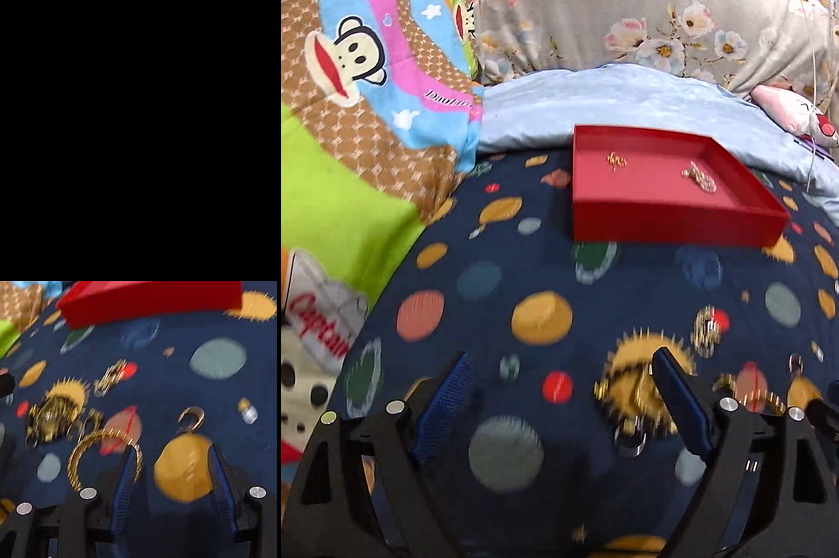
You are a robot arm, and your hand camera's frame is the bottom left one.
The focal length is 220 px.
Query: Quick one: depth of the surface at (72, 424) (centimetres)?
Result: 19.7
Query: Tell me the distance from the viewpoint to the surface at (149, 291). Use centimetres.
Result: 21.6
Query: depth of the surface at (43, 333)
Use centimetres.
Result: 34.1
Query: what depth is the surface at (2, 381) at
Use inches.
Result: 5.9
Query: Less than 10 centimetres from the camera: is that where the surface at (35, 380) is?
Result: no
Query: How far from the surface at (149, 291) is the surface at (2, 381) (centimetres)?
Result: 17.7
